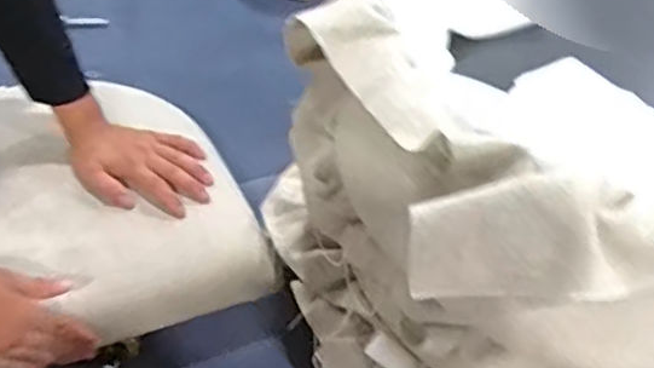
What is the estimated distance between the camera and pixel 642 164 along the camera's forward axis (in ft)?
1.753

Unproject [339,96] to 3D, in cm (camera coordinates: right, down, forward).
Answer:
(1.1, -8.6, 73.1)

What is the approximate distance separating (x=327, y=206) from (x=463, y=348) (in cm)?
18.5

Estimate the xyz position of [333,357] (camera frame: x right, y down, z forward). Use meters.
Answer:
(0.006, 0.181, 0.763)

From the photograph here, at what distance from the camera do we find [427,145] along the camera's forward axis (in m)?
0.528

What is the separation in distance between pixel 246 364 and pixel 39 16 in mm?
555

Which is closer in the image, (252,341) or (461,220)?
(461,220)

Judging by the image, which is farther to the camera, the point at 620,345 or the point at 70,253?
the point at 70,253

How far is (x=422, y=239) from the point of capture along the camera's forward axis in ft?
1.647

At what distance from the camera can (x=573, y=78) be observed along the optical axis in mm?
587

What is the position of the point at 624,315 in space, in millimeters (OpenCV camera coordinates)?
(205, 91, 522)

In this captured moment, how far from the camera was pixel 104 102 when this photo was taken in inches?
41.02

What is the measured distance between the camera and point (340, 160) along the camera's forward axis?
2.273 feet

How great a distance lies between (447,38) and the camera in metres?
0.615

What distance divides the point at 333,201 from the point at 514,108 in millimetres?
208

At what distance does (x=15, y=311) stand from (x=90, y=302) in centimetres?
9.8

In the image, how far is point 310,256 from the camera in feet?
2.653

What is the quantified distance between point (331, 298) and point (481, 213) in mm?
324

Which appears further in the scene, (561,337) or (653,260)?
(561,337)

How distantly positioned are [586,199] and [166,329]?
519 mm

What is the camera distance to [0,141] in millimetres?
950

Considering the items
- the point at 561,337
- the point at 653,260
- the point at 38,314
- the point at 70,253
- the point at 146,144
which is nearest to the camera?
the point at 653,260

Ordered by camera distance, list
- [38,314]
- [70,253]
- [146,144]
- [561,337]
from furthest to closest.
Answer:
[146,144], [70,253], [38,314], [561,337]
